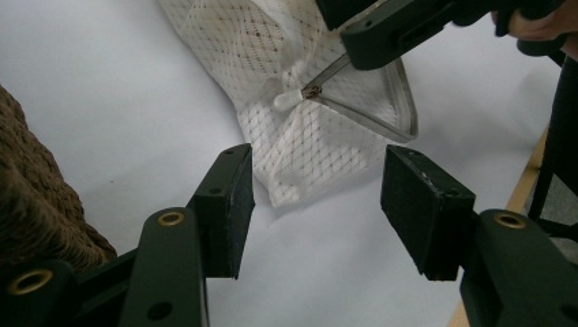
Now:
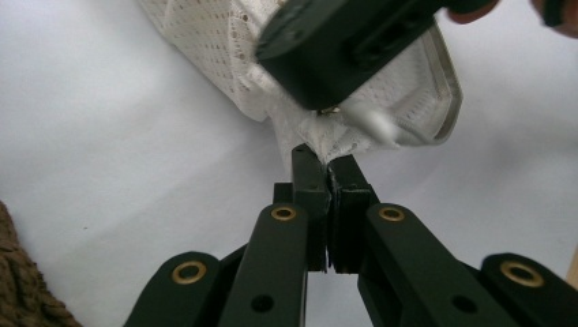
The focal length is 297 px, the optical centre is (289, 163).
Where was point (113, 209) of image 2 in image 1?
[134, 168]
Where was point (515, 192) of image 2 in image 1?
hidden
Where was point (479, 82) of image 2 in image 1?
[431, 99]
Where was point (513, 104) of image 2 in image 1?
[456, 119]
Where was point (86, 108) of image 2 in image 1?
[112, 88]
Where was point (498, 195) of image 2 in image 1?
hidden
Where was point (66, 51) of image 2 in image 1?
[95, 40]
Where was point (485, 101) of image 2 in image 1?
[435, 115]
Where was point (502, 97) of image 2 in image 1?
[448, 113]
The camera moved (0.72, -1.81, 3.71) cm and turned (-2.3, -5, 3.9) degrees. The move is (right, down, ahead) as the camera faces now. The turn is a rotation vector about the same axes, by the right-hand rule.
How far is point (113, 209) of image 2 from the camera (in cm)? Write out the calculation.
Same point in image 1: (134, 168)
Lens distortion: small
With the camera's turn undone = (134, 168) rotated by (2.3, 5, -3.9) degrees = (166, 165)
Parallax in x = 166 − 113 = 53 px
Pixels from centre = 166 − 289 = -123 px
Depth = (focal length × move right − pixels from centre × move ahead) ÷ parallax = (297 × 0.72 − (-123) × 3.71) ÷ 53 = (213.84 − (-456.33)) ÷ 53 = 670.17 ÷ 53 = 12.6 cm
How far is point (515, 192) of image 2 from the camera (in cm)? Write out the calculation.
Same point in image 1: hidden, so can't triangulate
Estimated depth ≈ 18.3 cm
